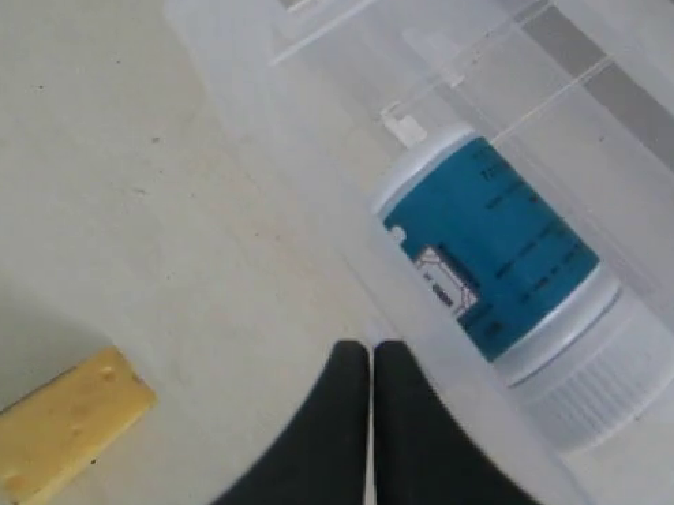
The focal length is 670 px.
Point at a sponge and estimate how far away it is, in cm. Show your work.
Position in the image: (51, 427)
Edges: (36, 389), (91, 463)
Apparent size = √((91 - 36)² + (463 - 389)²) = 92 px
Actual size ≈ 3.9 cm
Depth = focal length × actual size / apparent size = 670 × 3.9 / 92 = 28.4 cm
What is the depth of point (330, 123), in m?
0.36
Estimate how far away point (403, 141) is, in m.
0.36
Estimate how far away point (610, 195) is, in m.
0.36
